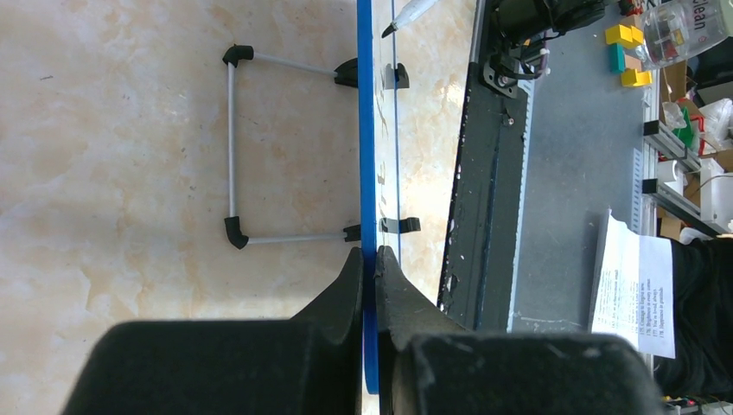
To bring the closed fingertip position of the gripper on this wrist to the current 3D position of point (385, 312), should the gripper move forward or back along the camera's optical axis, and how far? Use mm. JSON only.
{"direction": "back", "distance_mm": 64}

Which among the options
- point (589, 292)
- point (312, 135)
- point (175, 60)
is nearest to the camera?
point (175, 60)

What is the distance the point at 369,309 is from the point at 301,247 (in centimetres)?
23.9

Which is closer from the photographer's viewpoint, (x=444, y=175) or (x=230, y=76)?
(x=230, y=76)

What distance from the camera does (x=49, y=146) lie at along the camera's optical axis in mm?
227

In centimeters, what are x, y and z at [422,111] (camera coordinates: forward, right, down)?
(41.1, 5.5, -10.5)

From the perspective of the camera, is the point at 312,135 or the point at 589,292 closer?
the point at 312,135

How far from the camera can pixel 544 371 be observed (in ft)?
0.104

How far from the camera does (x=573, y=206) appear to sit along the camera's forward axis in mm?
580

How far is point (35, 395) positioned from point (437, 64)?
442 mm

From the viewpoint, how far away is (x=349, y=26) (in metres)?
0.362

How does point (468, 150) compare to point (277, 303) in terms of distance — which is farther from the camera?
point (468, 150)

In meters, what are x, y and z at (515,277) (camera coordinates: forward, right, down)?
(0.481, 0.185, 0.091)

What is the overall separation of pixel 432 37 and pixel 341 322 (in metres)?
0.421

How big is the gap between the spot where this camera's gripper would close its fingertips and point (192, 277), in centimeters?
17.9

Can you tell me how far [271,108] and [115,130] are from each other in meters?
0.113

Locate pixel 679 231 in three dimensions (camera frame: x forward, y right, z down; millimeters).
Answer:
(952, 793, 61)

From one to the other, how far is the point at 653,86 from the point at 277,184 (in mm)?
898

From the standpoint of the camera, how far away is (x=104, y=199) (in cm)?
24.1

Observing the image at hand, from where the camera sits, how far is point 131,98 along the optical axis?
0.830 ft

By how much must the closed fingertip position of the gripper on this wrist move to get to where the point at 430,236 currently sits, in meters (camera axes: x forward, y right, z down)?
(0.258, 0.063, 0.012)

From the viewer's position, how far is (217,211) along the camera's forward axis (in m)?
0.281

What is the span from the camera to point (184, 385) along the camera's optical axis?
30 mm

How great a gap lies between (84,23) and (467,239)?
39.1 cm

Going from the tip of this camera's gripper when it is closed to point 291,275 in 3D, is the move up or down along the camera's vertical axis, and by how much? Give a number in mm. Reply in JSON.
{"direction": "down", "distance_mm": 37}

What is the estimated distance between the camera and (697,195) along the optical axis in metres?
0.892

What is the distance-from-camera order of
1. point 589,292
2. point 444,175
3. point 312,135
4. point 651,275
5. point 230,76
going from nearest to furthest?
point 230,76
point 312,135
point 444,175
point 589,292
point 651,275
